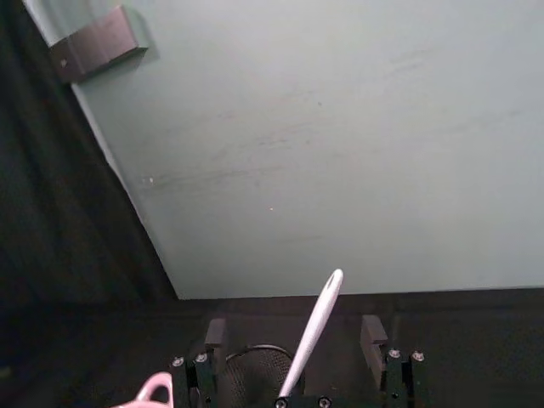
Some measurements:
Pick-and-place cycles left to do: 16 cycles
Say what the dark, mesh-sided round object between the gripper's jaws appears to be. It appears to be a mesh cup, like a pen holder.
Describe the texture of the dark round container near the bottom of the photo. It has a fine mesh texture.
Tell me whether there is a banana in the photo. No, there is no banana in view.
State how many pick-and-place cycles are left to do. There are 16 cycles left to do.
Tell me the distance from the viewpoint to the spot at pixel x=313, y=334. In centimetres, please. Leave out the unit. 22.7
